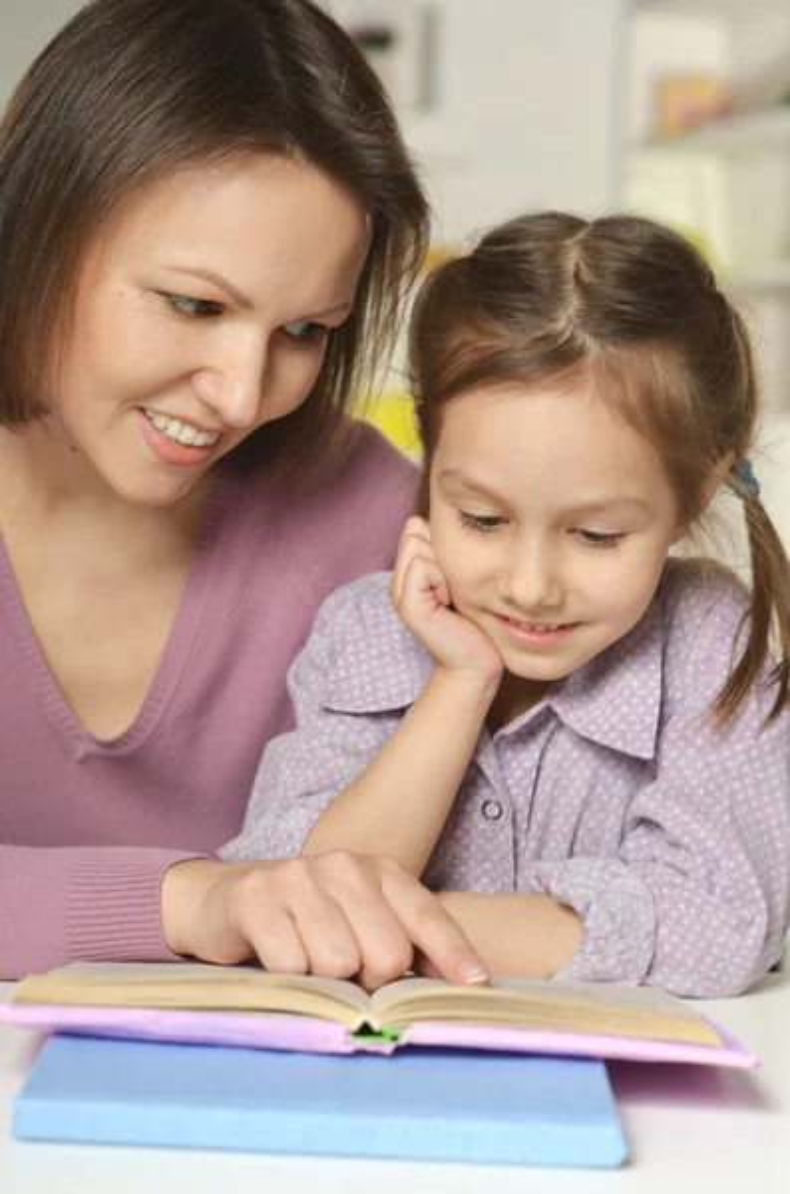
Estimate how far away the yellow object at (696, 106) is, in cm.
541.8
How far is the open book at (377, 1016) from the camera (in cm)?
99.6
